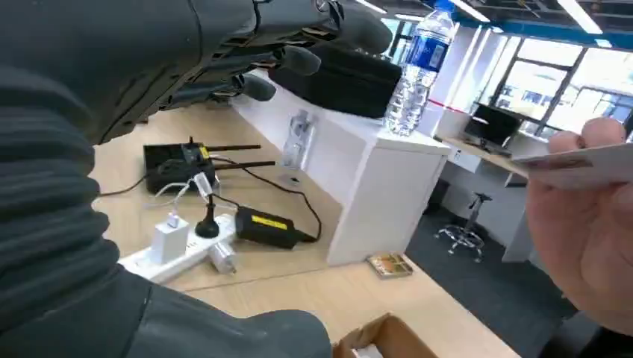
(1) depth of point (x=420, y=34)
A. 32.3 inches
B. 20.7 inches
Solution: B
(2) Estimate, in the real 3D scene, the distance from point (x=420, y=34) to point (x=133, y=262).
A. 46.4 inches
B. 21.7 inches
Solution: B
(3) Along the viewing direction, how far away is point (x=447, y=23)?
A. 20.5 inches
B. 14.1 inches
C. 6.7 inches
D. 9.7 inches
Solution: A
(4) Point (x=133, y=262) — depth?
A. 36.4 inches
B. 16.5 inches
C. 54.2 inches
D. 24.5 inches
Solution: B
